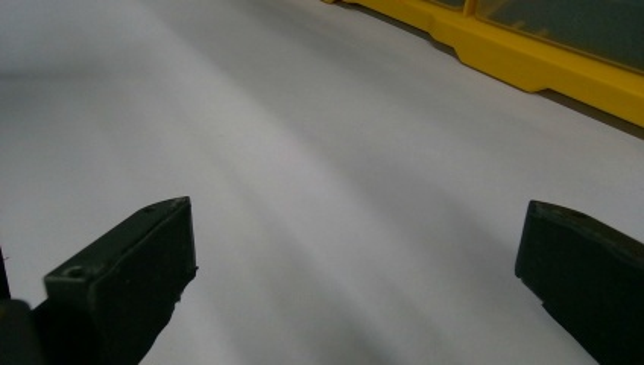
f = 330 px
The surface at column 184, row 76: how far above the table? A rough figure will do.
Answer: Relative to the table, the height of the surface at column 184, row 76 is 0.00 m.
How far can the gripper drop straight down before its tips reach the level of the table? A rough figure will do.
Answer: To bring its tips level with the table, the hand must descend 0.05 m.
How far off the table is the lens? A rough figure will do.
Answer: The camera is 0.15 m above the table.
